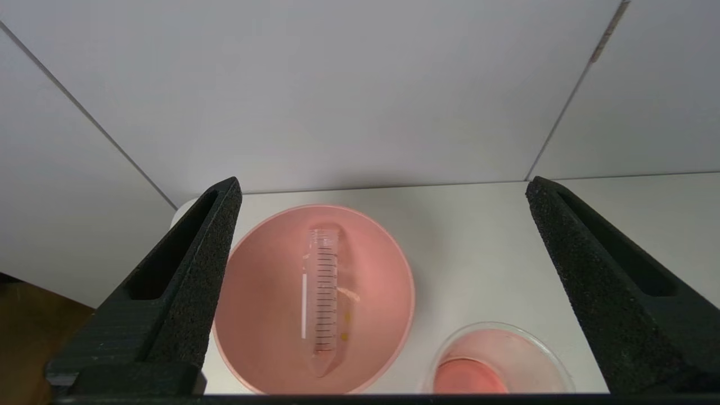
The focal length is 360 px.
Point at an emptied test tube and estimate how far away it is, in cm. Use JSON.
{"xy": [318, 321], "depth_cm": 29.3}
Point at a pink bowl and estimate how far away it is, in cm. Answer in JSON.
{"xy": [256, 329], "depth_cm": 30.0}
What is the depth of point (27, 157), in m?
0.346
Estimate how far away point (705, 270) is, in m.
0.332
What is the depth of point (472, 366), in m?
0.299
